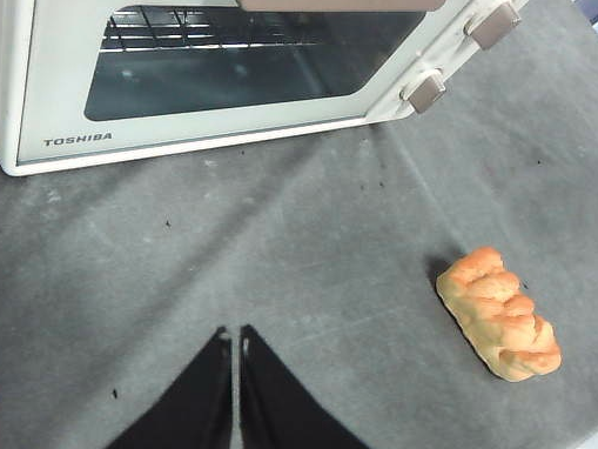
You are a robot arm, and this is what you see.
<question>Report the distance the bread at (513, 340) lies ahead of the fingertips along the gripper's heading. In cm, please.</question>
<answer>22.4</answer>
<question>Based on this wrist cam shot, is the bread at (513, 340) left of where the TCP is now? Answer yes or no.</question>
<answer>No.</answer>
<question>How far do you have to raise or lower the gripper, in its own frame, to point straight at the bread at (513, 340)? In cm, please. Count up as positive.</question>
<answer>-15.4</answer>
